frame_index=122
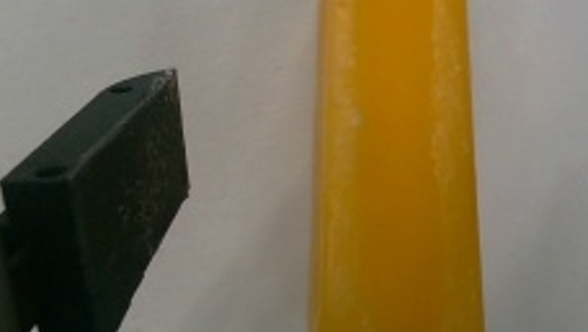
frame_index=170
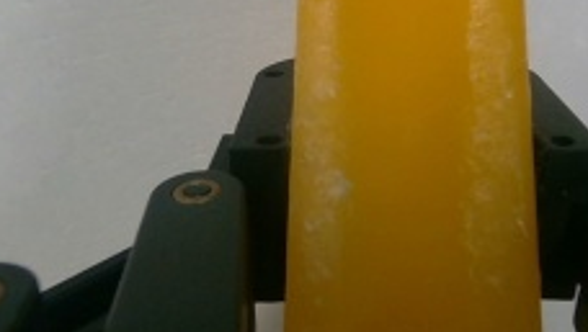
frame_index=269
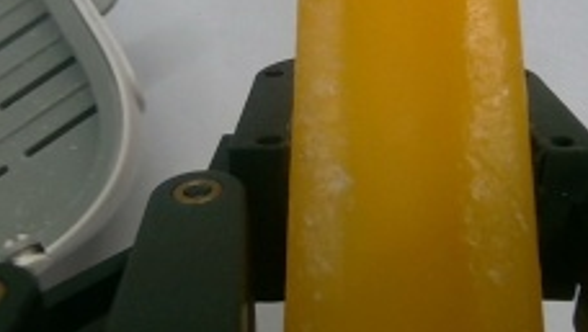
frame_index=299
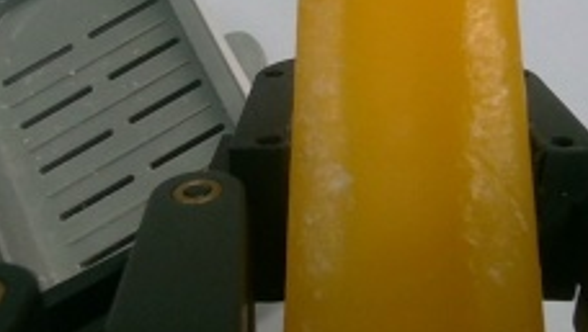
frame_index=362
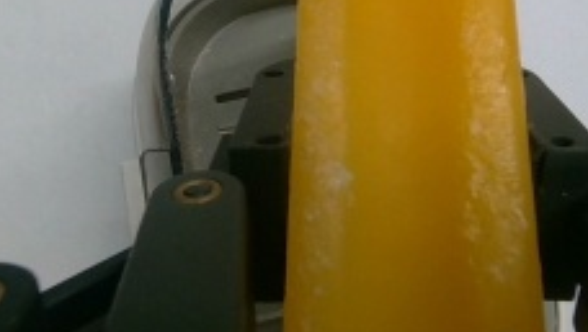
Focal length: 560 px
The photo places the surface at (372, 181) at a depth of 7cm.
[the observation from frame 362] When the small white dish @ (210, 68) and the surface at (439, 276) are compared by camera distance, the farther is the small white dish @ (210, 68).
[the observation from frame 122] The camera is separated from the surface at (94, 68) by 18cm.
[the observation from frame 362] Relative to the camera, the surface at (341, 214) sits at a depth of 7cm.
